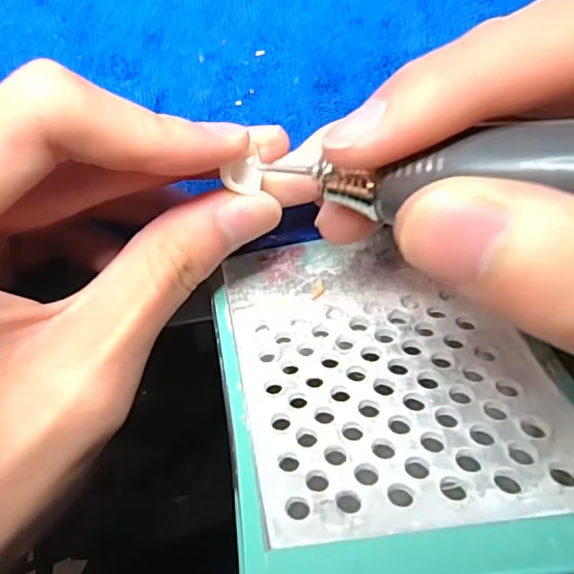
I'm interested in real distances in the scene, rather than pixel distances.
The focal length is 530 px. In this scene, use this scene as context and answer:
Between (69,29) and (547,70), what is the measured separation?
132 mm

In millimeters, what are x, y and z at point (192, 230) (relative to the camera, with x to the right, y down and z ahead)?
(-23, -14, 124)

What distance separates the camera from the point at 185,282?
4.95 inches

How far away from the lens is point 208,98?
0.515 ft

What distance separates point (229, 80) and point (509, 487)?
0.402 ft

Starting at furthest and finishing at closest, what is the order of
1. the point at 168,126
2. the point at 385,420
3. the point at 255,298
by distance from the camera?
the point at 255,298 → the point at 385,420 → the point at 168,126

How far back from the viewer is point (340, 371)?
0.14m

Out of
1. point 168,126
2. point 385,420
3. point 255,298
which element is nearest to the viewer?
point 168,126

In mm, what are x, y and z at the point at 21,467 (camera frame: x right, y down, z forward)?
(-54, 37, 103)

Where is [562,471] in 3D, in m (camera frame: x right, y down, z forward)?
(0.050, 0.034, 0.119)

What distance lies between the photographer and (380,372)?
13.9 centimetres

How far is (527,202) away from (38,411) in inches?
3.77

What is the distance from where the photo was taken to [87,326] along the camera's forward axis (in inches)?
4.46

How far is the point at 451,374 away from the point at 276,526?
5.4cm

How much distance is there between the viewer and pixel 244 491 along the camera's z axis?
0.11m

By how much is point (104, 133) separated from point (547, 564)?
10.2cm

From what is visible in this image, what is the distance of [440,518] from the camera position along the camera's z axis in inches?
4.47

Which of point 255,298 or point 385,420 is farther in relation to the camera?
point 255,298

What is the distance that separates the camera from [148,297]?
0.12 metres

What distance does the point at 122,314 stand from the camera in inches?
4.56

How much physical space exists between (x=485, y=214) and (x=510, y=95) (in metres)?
0.02

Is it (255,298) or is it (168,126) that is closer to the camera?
(168,126)
